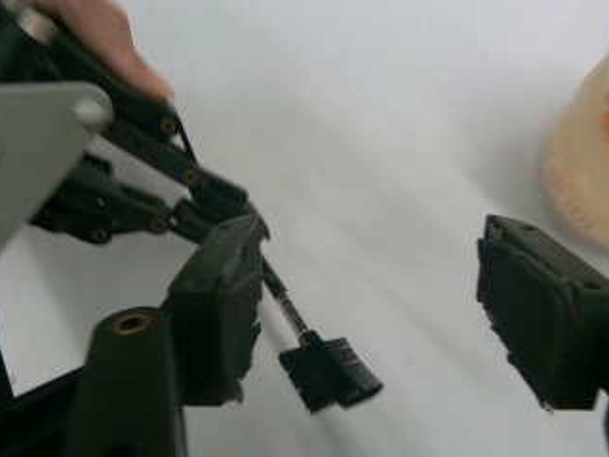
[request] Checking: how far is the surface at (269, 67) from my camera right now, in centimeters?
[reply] 28.6 cm
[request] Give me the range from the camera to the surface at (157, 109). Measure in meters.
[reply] 0.155 m
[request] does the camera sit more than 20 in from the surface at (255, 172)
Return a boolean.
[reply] false
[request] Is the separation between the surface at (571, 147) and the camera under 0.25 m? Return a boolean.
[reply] true
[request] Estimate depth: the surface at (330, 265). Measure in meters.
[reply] 0.234 m
